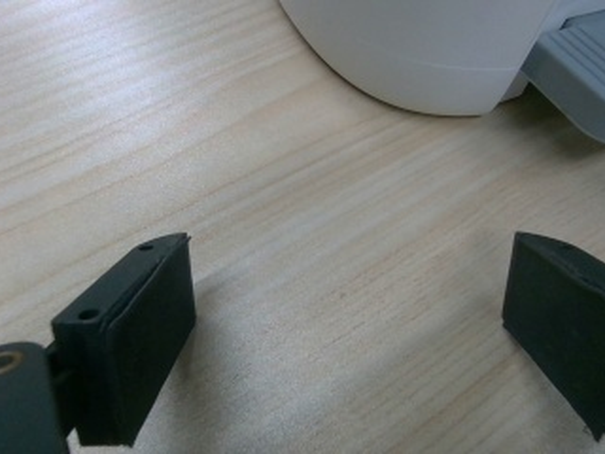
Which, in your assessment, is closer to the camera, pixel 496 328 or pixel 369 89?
pixel 496 328

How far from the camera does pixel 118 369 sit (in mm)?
63

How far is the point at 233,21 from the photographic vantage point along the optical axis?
0.545 ft

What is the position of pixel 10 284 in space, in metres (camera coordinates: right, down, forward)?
(-0.078, 0.015, 0.112)

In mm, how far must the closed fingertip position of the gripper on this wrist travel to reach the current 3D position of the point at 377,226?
13

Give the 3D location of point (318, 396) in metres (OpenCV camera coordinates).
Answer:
(0.004, 0.040, 0.098)

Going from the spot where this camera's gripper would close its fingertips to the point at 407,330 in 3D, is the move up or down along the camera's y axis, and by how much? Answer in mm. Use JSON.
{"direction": "down", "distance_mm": 19}

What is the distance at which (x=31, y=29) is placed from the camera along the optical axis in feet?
0.536

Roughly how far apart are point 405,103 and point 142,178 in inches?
3.47

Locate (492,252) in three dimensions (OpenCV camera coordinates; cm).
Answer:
(5.5, 0.7, 11.6)

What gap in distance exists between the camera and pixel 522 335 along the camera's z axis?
8.9cm

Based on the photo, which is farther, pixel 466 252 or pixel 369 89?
pixel 369 89

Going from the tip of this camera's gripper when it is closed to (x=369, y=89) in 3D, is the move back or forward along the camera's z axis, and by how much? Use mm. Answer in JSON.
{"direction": "forward", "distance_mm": 27}

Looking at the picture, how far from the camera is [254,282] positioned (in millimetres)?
112

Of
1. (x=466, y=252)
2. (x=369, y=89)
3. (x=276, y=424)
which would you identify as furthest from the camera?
(x=369, y=89)

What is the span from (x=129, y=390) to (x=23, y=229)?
8.0cm

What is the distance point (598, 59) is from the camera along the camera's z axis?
0.105m

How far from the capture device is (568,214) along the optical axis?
0.399 feet

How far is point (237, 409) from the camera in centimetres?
9.7

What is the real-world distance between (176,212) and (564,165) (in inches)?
4.89

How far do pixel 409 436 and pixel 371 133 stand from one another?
9.1 cm

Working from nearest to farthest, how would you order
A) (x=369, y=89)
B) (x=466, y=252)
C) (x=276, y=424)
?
1. (x=276, y=424)
2. (x=466, y=252)
3. (x=369, y=89)

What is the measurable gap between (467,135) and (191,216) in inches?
3.71

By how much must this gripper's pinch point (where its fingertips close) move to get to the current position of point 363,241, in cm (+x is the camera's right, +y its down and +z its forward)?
(0.4, -0.3, 0.5)

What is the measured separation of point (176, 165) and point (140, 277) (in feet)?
0.220

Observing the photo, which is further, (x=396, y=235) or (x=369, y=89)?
(x=369, y=89)

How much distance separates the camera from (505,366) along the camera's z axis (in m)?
0.101
